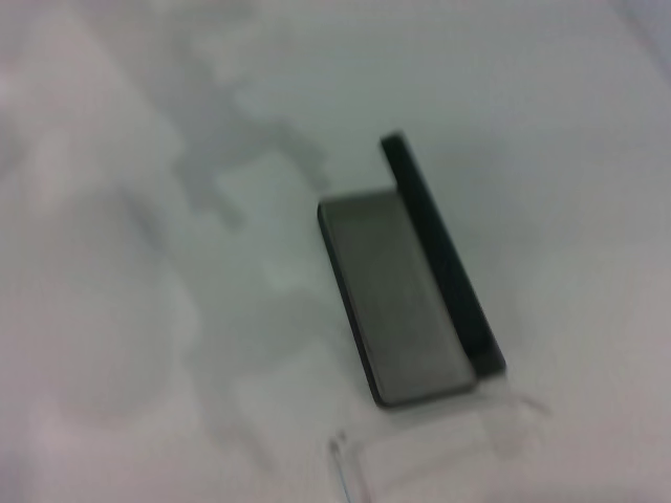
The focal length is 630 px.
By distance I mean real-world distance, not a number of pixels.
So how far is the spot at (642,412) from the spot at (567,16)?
42.2 centimeters
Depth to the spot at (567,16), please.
The spot at (567,16) sits about 65.0 centimeters away.
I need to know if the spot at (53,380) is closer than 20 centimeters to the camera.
No.
